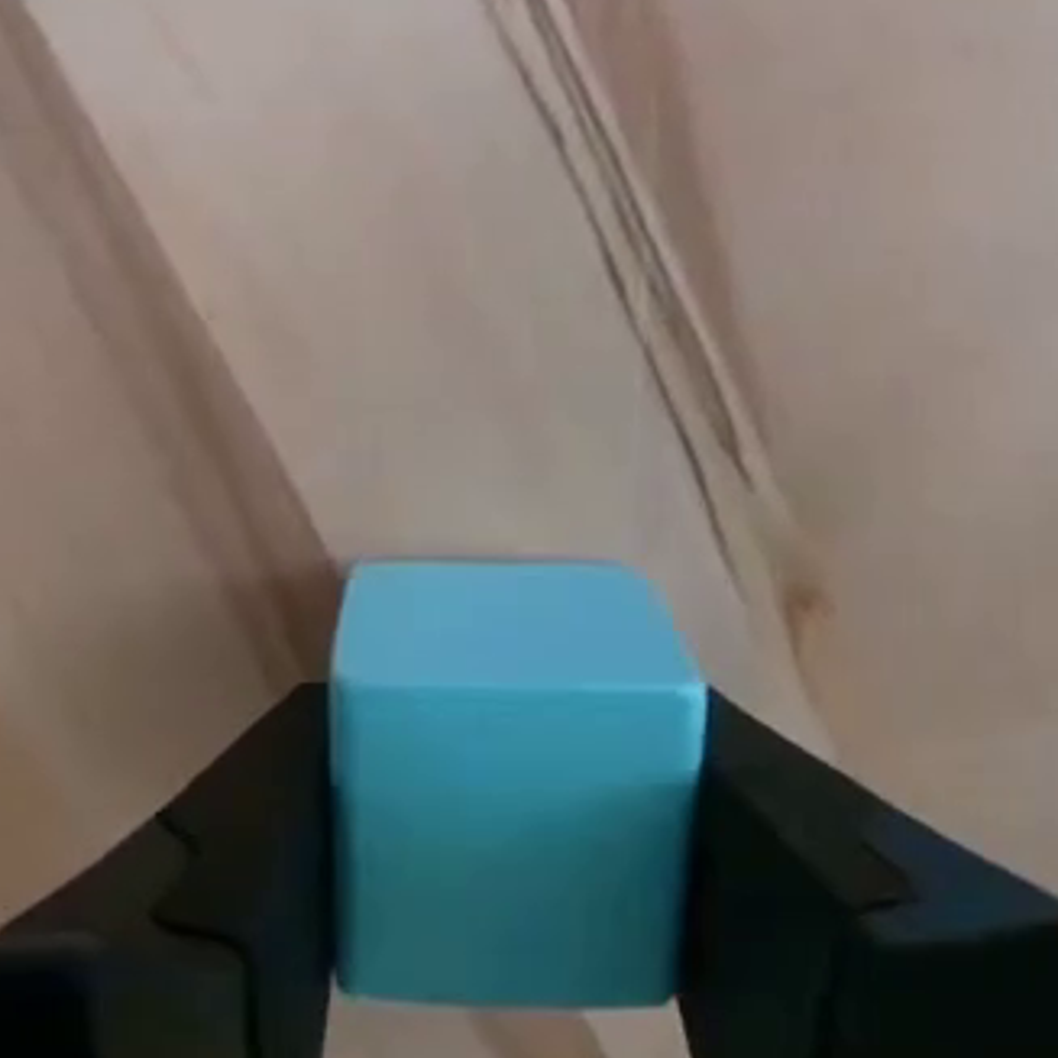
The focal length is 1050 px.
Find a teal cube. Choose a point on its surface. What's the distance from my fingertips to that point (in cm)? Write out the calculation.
Where the fingertips would meet: at (483, 723), depth ≈ 10.9 cm
Teal cube: at (516, 674), depth ≈ 8.0 cm
Forward = object depth - fingertip depth = 8.0 - 10.9 = -2.9 cm
Right of the fingertips ≈ 0.0 cm
Down from the fingertips ≈ -0.9 cm
Distance = sqrt(forward^2 + right^2 + down^2) = sqrt((-2.9)^2 + 0.0^2 + (-0.9)^2) = 3.0 cm
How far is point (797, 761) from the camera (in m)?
0.083
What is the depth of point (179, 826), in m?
0.074
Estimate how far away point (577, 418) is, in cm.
10.1
